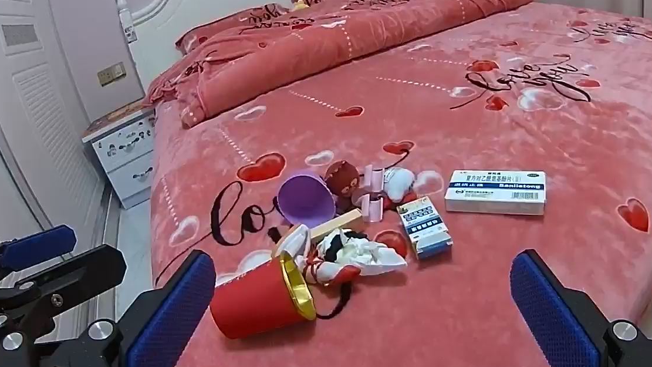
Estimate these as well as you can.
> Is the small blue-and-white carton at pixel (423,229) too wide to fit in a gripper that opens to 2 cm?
Yes
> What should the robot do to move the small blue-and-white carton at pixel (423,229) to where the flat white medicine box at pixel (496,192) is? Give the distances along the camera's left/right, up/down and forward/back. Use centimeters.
right 8.7, up 3.1 and forward 2.8
